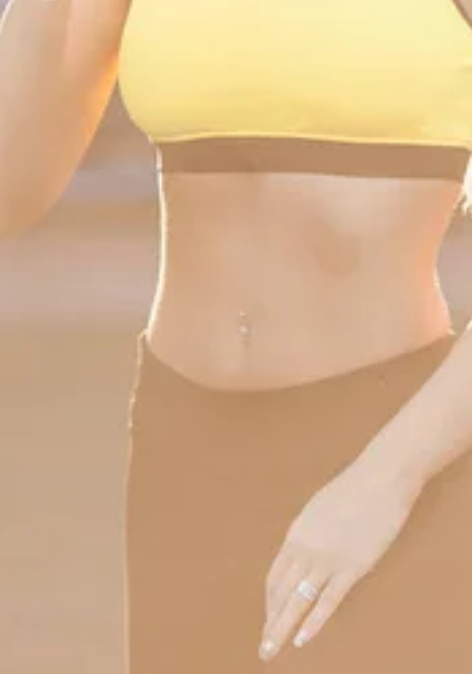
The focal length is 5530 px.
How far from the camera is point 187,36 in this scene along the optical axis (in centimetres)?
371

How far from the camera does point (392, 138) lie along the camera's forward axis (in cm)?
371

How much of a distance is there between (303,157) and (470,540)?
0.28 meters

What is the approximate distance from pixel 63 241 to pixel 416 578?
65.7 ft

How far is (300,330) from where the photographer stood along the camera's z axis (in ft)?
12.2

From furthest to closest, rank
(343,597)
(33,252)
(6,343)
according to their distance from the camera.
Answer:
1. (33,252)
2. (6,343)
3. (343,597)

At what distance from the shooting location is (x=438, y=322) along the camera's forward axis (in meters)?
3.81

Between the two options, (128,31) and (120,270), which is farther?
(120,270)

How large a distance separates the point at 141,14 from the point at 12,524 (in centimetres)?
931

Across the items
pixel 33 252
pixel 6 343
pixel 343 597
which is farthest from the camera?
pixel 33 252

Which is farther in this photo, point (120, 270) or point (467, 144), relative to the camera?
point (120, 270)

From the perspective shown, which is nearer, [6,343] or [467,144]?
[467,144]

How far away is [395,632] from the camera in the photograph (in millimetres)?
3637

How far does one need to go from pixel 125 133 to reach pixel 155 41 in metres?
20.7

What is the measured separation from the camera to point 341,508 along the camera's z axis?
3501mm

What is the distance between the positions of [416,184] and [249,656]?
340 mm

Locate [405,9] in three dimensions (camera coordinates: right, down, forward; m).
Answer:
(0.11, -0.22, 3.66)

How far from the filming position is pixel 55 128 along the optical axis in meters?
3.92

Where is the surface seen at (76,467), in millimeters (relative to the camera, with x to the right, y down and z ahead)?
(-420, 345, 14625)

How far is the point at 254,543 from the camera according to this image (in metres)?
3.74

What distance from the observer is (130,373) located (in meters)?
17.3

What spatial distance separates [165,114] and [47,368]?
566 inches

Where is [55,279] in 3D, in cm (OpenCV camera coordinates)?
(-71, -23, 2180)
